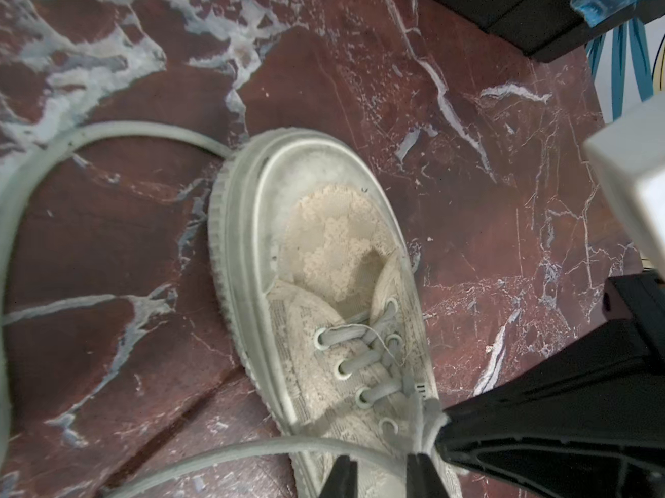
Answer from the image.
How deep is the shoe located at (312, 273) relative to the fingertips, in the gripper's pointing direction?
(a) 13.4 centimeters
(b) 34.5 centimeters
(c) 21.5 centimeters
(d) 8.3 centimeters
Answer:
(d) 8.3 centimeters
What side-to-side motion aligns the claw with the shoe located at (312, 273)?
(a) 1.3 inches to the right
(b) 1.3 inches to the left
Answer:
(b) 1.3 inches to the left
